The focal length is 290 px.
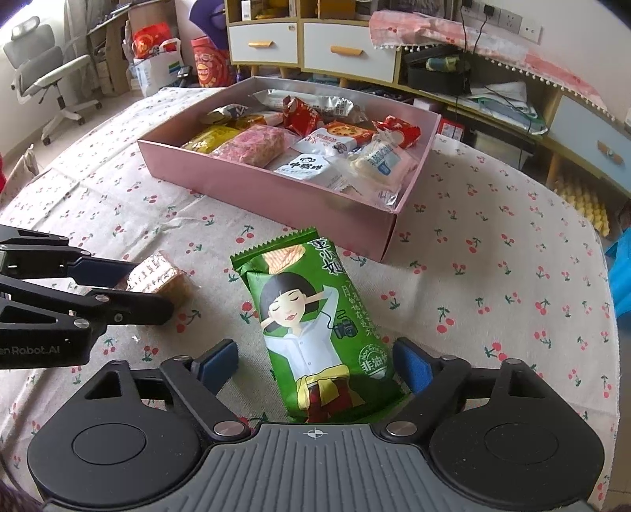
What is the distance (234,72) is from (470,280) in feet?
4.978

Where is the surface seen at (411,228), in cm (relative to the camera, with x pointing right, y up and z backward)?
(7.3, 3.4, -21.9)

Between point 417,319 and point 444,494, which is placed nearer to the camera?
point 444,494

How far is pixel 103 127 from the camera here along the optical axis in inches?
15.03

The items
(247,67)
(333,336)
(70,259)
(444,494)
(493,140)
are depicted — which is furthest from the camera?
(247,67)

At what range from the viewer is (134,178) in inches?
10.31

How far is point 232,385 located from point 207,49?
1.561m

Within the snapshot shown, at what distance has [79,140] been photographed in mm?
363

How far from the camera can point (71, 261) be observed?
0.134m

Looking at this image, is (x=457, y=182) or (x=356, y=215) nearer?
(x=356, y=215)

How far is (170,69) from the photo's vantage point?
4.186 ft

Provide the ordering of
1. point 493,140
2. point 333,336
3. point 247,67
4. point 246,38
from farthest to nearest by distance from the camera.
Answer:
point 247,67, point 246,38, point 493,140, point 333,336

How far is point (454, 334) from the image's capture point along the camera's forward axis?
164 millimetres

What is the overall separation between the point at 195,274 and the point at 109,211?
14.0 cm

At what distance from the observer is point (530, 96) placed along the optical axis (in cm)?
65.2

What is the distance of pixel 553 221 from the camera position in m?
0.235

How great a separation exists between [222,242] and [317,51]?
3.365ft

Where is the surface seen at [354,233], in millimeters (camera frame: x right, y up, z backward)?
(24, 25, -189)

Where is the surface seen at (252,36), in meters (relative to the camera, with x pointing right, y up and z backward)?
(-0.263, 0.970, -0.904)

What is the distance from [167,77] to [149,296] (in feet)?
6.038

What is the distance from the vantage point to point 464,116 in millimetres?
780

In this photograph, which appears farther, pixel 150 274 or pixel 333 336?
pixel 150 274

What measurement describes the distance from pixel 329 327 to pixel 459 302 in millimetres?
112
